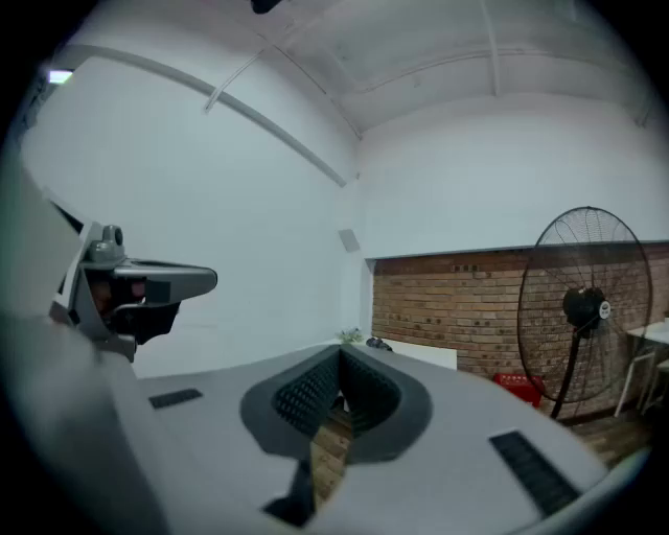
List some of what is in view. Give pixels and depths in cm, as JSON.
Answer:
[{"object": "umbrella", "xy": [378, 344], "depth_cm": 88.2}]

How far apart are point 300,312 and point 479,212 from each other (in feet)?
4.748

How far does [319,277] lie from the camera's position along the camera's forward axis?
1183 millimetres

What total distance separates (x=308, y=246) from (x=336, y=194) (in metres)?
0.636

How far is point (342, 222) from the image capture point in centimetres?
135.8

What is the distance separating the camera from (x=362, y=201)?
57.54 inches

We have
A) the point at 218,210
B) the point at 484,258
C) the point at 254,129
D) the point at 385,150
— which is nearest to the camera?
the point at 218,210

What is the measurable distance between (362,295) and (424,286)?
0.534 m

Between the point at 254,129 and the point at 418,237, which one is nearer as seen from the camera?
the point at 254,129

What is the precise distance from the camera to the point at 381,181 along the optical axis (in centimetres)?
142.5

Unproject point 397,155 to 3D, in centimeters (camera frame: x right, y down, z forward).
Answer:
(59.8, -111.6, 134.2)

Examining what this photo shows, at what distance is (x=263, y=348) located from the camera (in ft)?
2.587

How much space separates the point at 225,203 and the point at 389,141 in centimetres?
172.0

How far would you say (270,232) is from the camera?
88.3 cm

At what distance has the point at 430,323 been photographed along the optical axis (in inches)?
43.54

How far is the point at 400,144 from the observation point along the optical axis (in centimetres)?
133.0

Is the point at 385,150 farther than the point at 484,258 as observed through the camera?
Yes

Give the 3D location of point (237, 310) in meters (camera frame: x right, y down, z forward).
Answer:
(-0.513, 0.231, 0.706)
